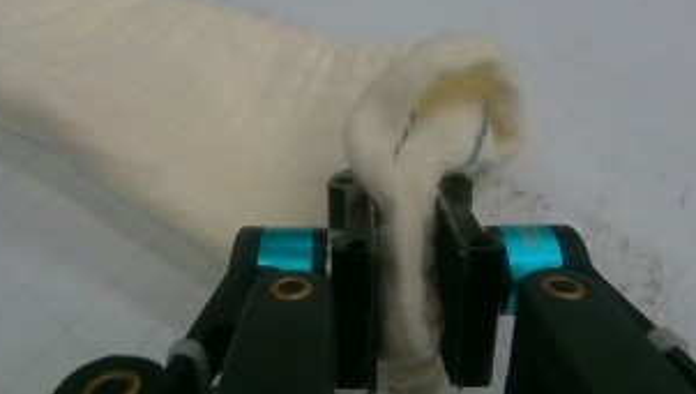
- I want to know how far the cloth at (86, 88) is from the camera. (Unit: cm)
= 15.1
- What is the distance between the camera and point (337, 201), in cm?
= 9.7
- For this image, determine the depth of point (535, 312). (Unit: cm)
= 6.5
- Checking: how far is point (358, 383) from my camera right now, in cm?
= 8.0
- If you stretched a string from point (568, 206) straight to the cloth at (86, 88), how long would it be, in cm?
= 14.3
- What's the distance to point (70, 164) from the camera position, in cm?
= 15.3
